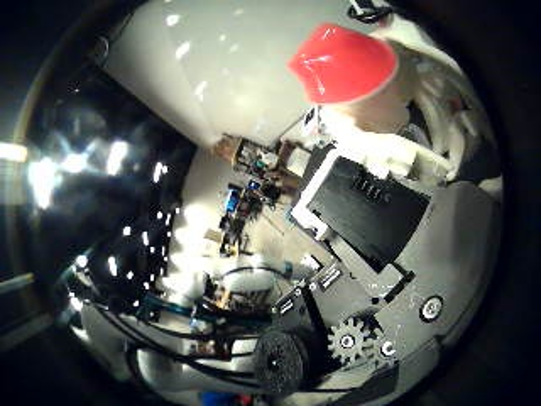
Operator: Looking at this photo, is the spot at <267, 229> or the spot at <168, 192> farther from where the picture was taken?
Robot: spot at <168, 192>
Operator: Which is nearer in depth, the spot at <166, 166> or the spot at <269, 281>?
Robot: spot at <269, 281>
Operator: The spot at <180, 251> is how far from the camera, in m?
Robot: 5.42
Operator: Guess how far the spot at <227, 202> is from the lens. Answer in m.
Robot: 5.09
